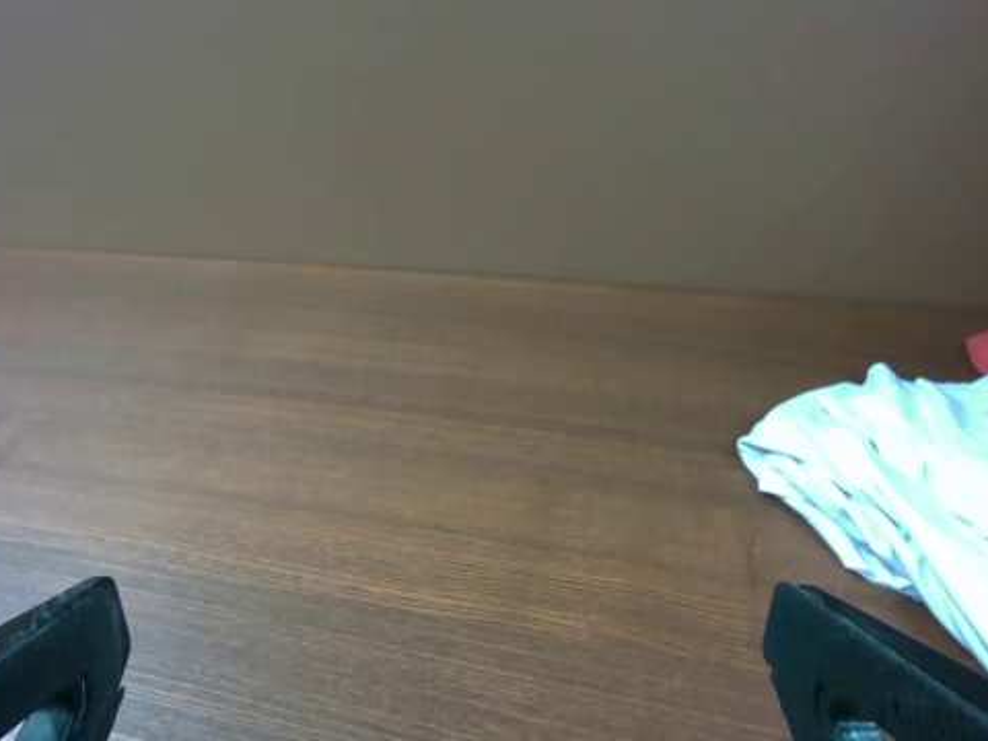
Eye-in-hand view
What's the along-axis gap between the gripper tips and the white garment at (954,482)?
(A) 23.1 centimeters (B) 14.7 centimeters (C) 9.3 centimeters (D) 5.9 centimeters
A
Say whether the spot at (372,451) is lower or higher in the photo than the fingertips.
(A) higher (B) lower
A
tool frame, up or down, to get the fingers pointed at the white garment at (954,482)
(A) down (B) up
A
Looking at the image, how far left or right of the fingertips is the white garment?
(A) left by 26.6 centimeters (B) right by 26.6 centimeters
B
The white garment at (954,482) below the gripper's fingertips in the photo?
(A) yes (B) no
B
